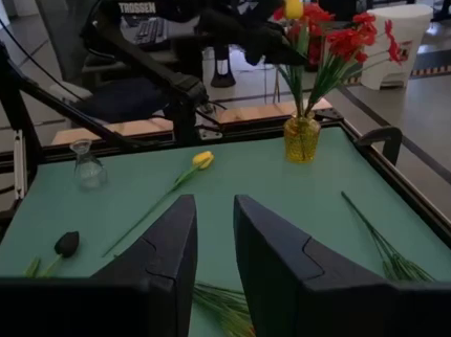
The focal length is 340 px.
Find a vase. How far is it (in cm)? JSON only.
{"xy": [301, 127], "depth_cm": 69.1}
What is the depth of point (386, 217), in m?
0.563
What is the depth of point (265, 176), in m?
0.691
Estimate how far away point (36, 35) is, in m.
4.991
